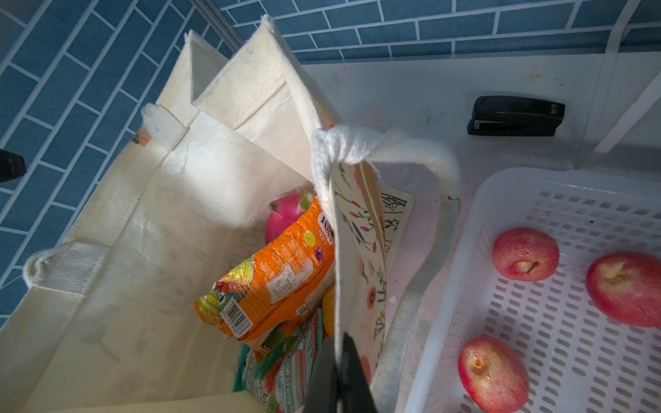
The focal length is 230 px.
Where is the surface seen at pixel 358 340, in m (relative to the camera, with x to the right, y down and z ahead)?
(0.009, 0.045, 0.091)

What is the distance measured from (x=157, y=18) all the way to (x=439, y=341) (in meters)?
0.784

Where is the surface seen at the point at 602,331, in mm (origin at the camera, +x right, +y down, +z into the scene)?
(273, 110, 237)

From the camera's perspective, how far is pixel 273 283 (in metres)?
0.213

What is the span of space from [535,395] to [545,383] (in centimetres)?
1.6

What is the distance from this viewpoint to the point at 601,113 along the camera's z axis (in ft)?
0.982

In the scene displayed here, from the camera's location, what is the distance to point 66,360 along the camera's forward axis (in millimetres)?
195

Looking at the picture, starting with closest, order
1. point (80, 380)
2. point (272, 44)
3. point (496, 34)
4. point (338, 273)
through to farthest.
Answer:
1. point (338, 273)
2. point (272, 44)
3. point (80, 380)
4. point (496, 34)

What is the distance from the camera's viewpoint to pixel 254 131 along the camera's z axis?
0.553ft

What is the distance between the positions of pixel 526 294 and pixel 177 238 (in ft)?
1.348

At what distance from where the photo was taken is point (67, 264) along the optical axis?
203mm

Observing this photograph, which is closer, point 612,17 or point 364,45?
point 612,17

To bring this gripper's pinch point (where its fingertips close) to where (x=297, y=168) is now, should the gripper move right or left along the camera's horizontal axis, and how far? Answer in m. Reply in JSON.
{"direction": "left", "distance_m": 0.034}

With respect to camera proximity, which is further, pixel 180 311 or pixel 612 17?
pixel 612 17

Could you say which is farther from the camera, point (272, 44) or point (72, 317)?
point (72, 317)

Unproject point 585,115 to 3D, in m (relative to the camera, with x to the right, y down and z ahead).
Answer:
(0.329, -0.125, 0.306)

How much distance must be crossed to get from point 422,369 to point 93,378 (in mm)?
293

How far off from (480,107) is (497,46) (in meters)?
0.169

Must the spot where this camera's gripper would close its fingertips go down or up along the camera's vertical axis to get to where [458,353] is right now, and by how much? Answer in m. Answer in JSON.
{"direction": "down", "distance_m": 0.092}

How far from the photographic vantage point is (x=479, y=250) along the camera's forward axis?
9.36 inches

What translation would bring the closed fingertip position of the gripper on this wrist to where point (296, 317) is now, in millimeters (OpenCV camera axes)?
(-42, 54, 161)

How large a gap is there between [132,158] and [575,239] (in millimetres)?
461

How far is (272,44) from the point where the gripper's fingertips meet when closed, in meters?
0.139

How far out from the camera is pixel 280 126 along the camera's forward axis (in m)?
0.169

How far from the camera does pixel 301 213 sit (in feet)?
0.828

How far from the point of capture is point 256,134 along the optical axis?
17.2cm

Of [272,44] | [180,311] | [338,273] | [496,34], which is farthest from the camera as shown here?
[496,34]
